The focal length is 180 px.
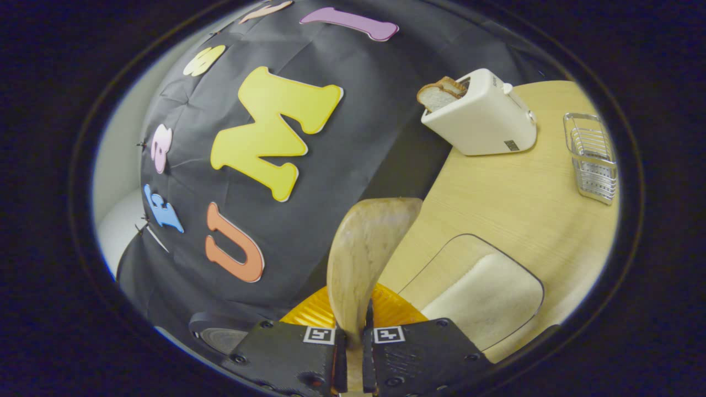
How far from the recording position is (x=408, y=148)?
407 millimetres

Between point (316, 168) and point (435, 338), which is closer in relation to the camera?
point (435, 338)

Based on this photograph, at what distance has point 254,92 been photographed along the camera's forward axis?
0.32m

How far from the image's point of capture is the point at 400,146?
402 mm

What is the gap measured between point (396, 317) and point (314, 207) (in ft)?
1.36

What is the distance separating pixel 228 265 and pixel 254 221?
28.9cm

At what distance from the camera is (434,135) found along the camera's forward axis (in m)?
0.40

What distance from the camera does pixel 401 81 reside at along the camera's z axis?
1.034 ft

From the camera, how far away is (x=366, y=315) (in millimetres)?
85

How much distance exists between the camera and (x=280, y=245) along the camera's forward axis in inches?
20.53

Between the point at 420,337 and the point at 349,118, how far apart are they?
443 mm

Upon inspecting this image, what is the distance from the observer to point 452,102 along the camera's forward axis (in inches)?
9.22

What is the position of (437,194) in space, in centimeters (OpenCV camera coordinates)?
(24.8, -6.5, 46.6)

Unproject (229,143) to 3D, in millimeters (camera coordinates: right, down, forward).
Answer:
(-333, -226, 387)

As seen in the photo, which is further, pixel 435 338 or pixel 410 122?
pixel 410 122

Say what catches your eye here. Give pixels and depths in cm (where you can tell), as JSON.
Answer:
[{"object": "rice container", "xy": [485, 298]}, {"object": "white toaster", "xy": [480, 116], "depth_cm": 20.5}, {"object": "wooden spoon", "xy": [367, 253], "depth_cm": 7.5}, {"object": "wire chopstick holder", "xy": [593, 157]}]

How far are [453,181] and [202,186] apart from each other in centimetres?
77.1

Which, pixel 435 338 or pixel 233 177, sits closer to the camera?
pixel 435 338
